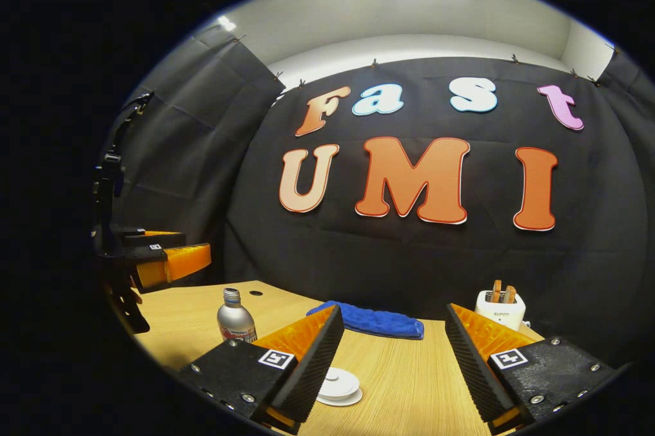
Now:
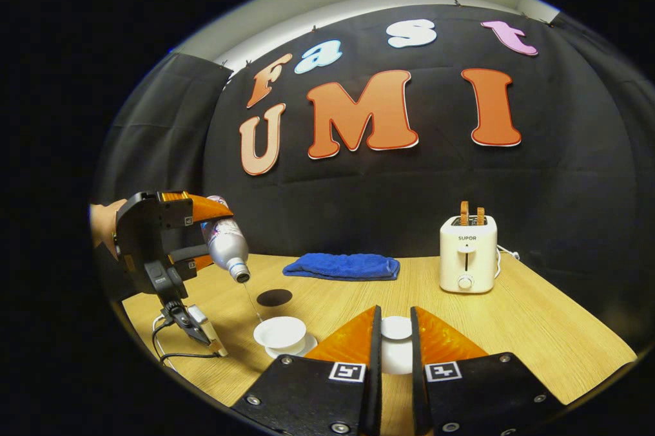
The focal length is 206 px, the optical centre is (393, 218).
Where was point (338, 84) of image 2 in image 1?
[397, 140]
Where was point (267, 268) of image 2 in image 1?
[286, 306]
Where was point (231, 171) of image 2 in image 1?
[265, 198]
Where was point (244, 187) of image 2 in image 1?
[277, 220]
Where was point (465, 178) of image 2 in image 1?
[499, 257]
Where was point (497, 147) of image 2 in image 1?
[533, 231]
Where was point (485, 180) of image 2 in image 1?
[517, 260]
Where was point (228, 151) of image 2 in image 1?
[267, 175]
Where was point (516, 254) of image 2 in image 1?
[528, 323]
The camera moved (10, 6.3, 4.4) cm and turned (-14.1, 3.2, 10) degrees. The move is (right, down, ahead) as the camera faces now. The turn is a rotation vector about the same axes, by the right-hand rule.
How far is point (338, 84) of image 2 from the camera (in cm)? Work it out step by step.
In image 1: (397, 140)
Lens distortion: too large to triangulate
Estimated depth ≈ 57.9 cm
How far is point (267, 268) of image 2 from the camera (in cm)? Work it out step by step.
In image 1: (286, 306)
Lens distortion: too large to triangulate
Estimated depth ≈ 64.1 cm
